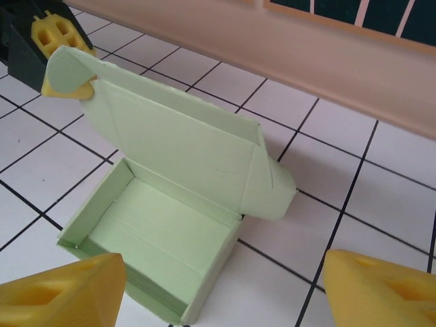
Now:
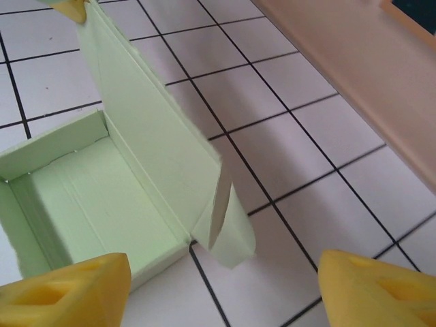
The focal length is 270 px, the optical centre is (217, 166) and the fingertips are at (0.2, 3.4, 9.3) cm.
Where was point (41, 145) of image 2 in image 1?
[93, 204]
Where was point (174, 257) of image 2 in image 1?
[232, 241]
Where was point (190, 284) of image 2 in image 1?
[251, 262]
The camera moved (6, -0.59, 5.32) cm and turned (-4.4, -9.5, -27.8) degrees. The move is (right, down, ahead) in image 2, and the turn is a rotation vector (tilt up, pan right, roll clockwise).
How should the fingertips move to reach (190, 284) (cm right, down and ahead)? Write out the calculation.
Same point in image 1: (251, 262)
Lens distortion: small
Corrected for the turn = (251, 262) rotated by (4.4, 9.5, 27.8) degrees = (250, 257)
Shift in x = 250 − 190 = 60 px
Pixels from centre = 250 − 217 = 33 px
Depth = (focal length × move right − pixels from centre × move ahead) / shift = (270 × 6 − 33 × 5.32) / 60 = (1620 − 175.56) / 60 = 1444.44 / 60 = 24.1 cm
Right of the camera ≈ -2.5 cm
Down from the camera ≈ 10.6 cm
Offset = (right, down, depth) − fingertips = (-2.5, 10.6, 24.1) − (0.2, 3.4, 9.3) = (-2.7, 7.2, 14.8) cm
Would the fingertips close on that exact spot? no
